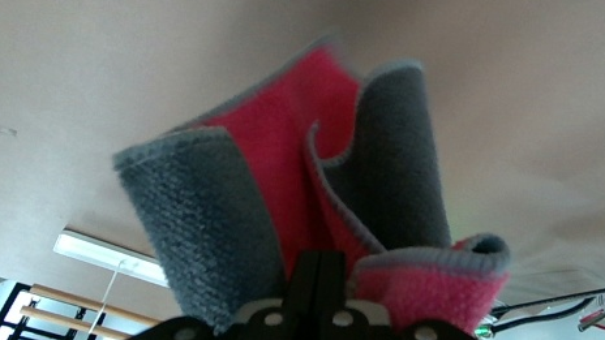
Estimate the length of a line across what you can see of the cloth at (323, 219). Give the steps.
True span ≈ 10.1 cm
Endpoints: (174, 290), (436, 166)
Span in the image = √((436 - 174)² + (290 - 166)²) = 290 px
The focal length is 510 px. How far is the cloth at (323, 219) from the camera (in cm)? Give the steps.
Depth = focal length × true span / span in the image = 510 × 10.1 / 290 = 17.8 cm
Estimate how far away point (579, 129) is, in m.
0.52
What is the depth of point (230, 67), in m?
0.51
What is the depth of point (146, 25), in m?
0.48
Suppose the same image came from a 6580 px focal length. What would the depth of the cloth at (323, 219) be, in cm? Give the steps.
Depth = focal length × true span / span in the image = 6580 × 10.1 / 290 = 229.2 cm
